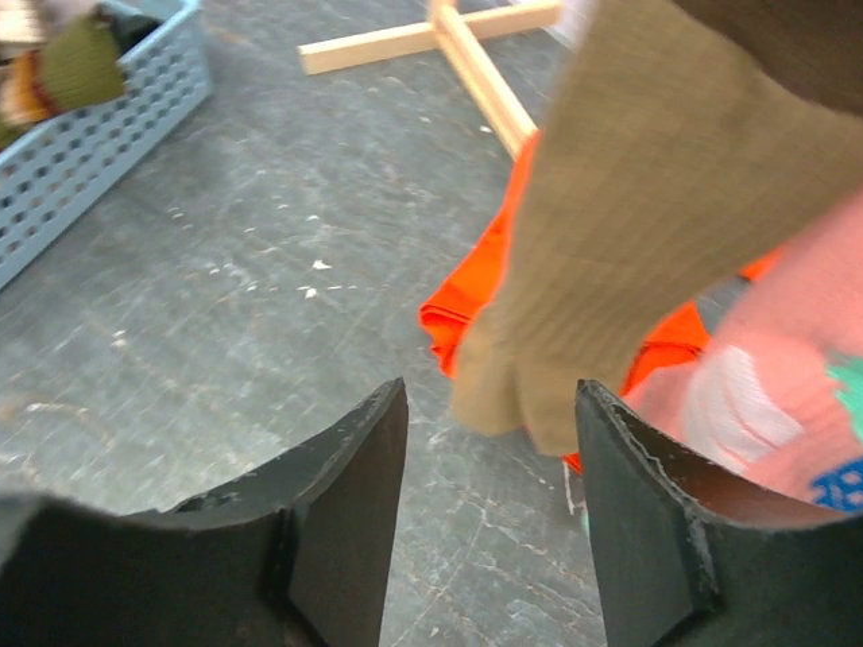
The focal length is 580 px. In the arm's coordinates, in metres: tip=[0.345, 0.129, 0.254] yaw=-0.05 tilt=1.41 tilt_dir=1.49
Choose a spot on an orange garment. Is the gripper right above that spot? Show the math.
Orange garment: at (677, 340)
Where the gripper would land: (430, 545)
Offset right in the image ≈ 0.156 m
Offset up in the image ≈ 0.127 m
Image right, in the arm's axes = (cos(yaw), sin(yaw)) = (cos(-0.05), sin(-0.05)) = (0.999, -0.050)
Image up, in the arm's axes = (-sin(yaw), cos(yaw)) = (0.050, 0.999)
Move = offset right × image right + offset up × image up = 0.156 × (0.999, -0.050) + 0.127 × (0.050, 0.999) = (0.162, 0.119) m
Goal = tip + move = (0.345, 0.129) + (0.162, 0.119) = (0.507, 0.248) m
Distance to move = √(0.162² + 0.119²) = 0.201 m
Lined up (within 0.02 m)? 0.201 ≥ 0.02, so no
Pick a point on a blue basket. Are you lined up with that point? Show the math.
Blue basket: at (2, 216)
Where the gripper would land: (430, 545)
Offset right in the image ≈ -0.286 m
Offset up in the image ≈ 0.183 m
Image right, in the arm's axes = (cos(yaw), sin(yaw)) = (cos(-0.05), sin(-0.05)) = (0.999, -0.050)
Image up, in the arm's axes = (-sin(yaw), cos(yaw)) = (0.050, 0.999)
Move = offset right × image right + offset up × image up = -0.286 × (0.999, -0.050) + 0.183 × (0.050, 0.999) = (-0.277, 0.197) m
Goal = tip + move = (0.345, 0.129) + (-0.277, 0.197) = (0.068, 0.326) m
Distance to move = √((-0.277)² + 0.197²) = 0.340 m
Lined up (within 0.02 m)? 0.340 ≥ 0.02, so no
